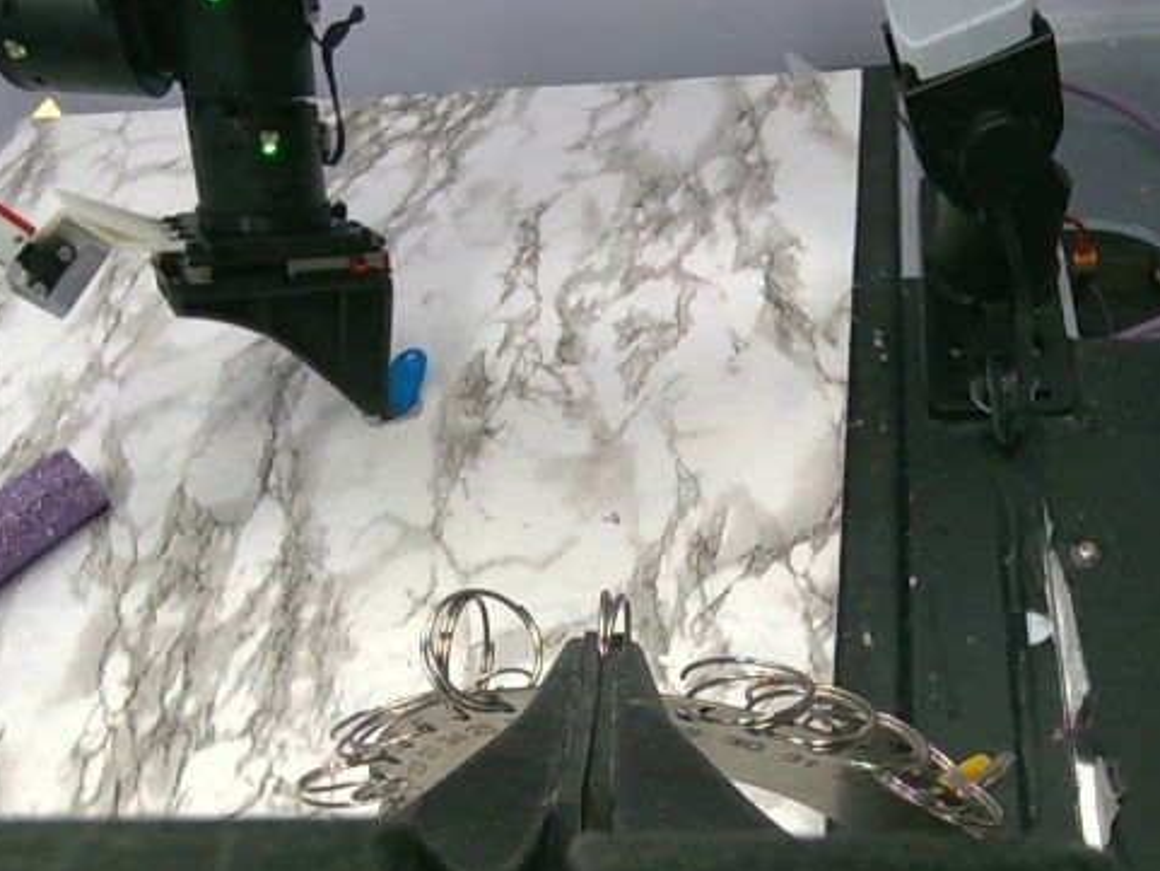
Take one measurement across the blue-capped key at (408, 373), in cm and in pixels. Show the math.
Actual span ≈ 3.9 cm
Opposite edges: (408, 348), (408, 416)
Span in the image = 416 − 348 = 68 px
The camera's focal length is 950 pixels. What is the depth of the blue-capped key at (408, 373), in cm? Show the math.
Distance from the camera = focal length × actual span / span in the image = 950 × 3.9 / 68 = 54.5 cm
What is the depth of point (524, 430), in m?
0.502
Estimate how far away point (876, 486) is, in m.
0.451
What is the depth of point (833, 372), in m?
0.495
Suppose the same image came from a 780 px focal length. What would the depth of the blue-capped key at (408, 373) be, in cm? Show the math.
Distance from the camera = focal length × actual span / span in the image = 780 × 3.9 / 68 = 44.7 cm
